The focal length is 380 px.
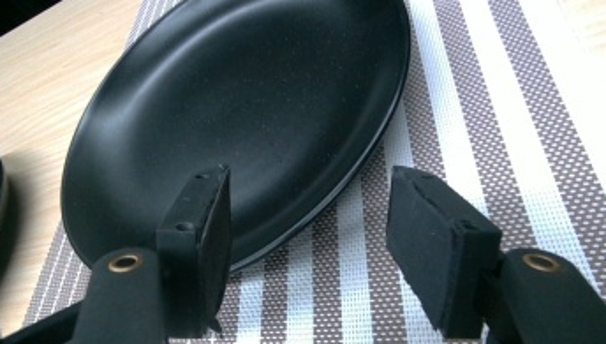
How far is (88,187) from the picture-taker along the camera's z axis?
0.700ft

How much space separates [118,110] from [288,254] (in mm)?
163

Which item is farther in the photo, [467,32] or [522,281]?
[467,32]

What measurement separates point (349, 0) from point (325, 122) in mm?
74

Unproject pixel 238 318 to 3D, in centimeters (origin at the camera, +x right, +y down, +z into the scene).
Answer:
(-2.8, 6.3, 16.3)

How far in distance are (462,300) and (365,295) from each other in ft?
0.24

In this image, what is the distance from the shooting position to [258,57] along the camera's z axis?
0.780 feet

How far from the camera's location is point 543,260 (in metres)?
0.07

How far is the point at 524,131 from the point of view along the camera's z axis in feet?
0.51

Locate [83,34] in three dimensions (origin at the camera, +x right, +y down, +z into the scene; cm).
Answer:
(-24.1, -15.1, 40.2)

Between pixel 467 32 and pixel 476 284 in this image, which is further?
pixel 467 32

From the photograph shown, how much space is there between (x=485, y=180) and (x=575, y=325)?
0.10 meters

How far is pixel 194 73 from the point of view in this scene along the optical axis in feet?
0.84

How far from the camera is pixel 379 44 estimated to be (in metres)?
0.18

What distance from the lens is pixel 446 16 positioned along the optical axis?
19.9 cm

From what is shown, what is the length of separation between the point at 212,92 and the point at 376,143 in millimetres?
136

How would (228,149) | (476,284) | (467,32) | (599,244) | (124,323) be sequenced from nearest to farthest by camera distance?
(124,323) → (476,284) → (599,244) → (467,32) → (228,149)

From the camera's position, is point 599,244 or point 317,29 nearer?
point 599,244

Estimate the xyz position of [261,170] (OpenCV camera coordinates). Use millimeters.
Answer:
(-22, -1, 196)

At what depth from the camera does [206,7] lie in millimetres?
265

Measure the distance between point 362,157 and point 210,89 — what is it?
0.456 ft

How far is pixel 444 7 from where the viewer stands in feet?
0.67

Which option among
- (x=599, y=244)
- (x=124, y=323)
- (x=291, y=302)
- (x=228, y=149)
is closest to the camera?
(x=124, y=323)
